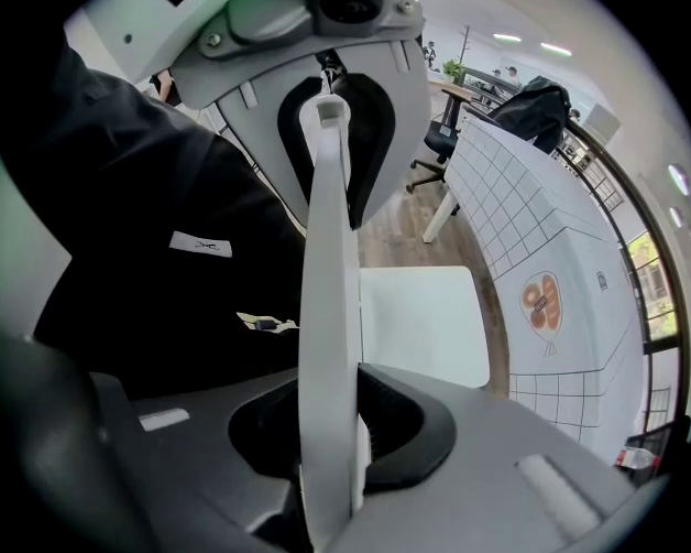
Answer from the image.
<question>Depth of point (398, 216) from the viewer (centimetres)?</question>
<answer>111.8 cm.</answer>
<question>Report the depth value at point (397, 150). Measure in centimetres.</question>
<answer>7.4 cm.</answer>
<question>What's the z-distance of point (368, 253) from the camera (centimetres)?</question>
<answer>101.0 cm.</answer>
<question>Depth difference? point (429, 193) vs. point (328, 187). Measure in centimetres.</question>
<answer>111.8 cm.</answer>
